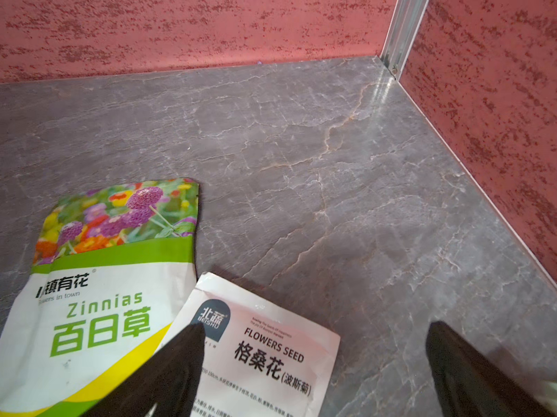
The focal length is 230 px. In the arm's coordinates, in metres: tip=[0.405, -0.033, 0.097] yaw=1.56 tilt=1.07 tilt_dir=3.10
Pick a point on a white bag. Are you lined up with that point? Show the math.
White bag: at (268, 357)
Spot straight below the gripper: (306, 354)
Error right in the picture ~ -0.025 m
Error up in the picture ~ -0.002 m
Picture right, in the arm's axes = (cos(yaw), sin(yaw)) = (cos(1.56), sin(1.56)) = (0.011, 1.000)
Picture up, in the arm's axes = (-sin(yaw), cos(yaw)) = (-1.000, 0.011)
Move = error right * picture right + error up * picture up = -0.025 * (0.011, 1.000) + (-0.002) * (-1.000, 0.011) = (0.002, -0.025) m
Goal = tip + move = (0.405, -0.033) + (0.002, -0.025) = (0.407, -0.058) m
Distance to move = sqrt(0.002**2 + (-0.025)**2) = 0.025 m
Lined up (within 0.02 m)? 0.025 >= 0.02, so no
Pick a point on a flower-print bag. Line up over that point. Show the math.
Flower-print bag: at (101, 289)
Spot straight below the gripper: (306, 354)
Error right in the picture ~ -0.149 m
Error up in the picture ~ 0.035 m
Picture right, in the arm's axes = (cos(yaw), sin(yaw)) = (cos(1.56), sin(1.56)) = (0.011, 1.000)
Picture up, in the arm's axes = (-sin(yaw), cos(yaw)) = (-1.000, 0.011)
Move = error right * picture right + error up * picture up = -0.149 * (0.011, 1.000) + 0.035 * (-1.000, 0.011) = (-0.037, -0.149) m
Goal = tip + move = (0.405, -0.033) + (-0.037, -0.149) = (0.368, -0.182) m
Distance to move = sqrt((-0.037)**2 + (-0.149)**2) = 0.154 m
Lined up to begin with (within 0.02 m)? 0.154 >= 0.02, so no
